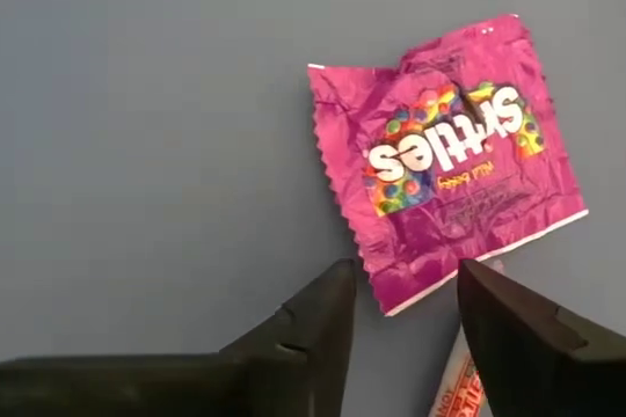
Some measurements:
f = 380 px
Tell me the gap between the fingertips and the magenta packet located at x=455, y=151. I'd put it at 3.9cm.
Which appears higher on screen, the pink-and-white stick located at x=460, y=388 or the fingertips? In the camera image, the fingertips appear higher than the pink-and-white stick located at x=460, y=388.
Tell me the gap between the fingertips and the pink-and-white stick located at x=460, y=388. I'd put it at 3.7cm.
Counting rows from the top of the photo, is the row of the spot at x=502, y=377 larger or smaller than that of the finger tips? The row number is larger for the spot at x=502, y=377.
